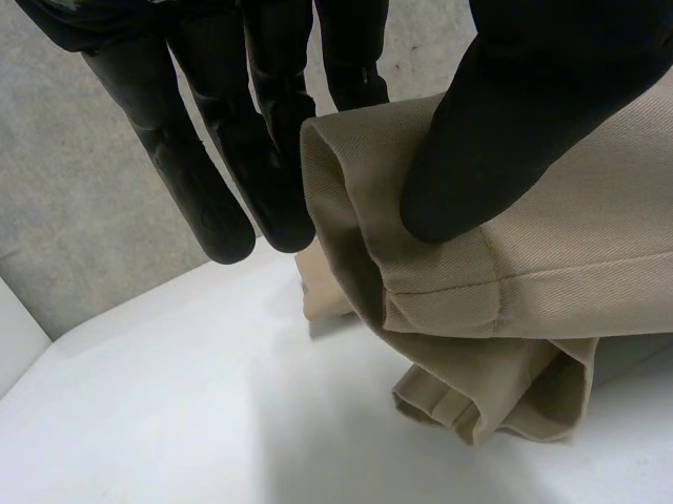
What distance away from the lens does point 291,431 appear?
22.1cm

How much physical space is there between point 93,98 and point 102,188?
125 millimetres

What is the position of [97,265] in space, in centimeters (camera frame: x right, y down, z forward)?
(-36.6, 1.5, 62.5)

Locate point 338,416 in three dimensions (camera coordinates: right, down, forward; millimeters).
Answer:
(0, 85, 217)

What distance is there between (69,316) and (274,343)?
48.8 centimetres

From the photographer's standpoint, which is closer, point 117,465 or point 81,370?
point 117,465

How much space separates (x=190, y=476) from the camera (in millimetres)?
222

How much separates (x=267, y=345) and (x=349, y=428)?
0.128 meters

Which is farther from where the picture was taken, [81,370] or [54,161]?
[54,161]

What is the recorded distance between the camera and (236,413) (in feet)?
0.839

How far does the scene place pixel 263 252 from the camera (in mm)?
568

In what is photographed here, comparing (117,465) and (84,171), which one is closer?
(117,465)

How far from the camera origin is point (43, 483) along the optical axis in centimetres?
27.2

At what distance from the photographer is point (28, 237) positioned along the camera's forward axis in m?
0.595

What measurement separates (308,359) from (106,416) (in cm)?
17.6

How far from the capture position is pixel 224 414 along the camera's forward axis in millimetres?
260

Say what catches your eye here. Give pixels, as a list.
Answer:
- stitched leg hem [442, 305]

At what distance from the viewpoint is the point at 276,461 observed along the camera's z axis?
0.207 meters
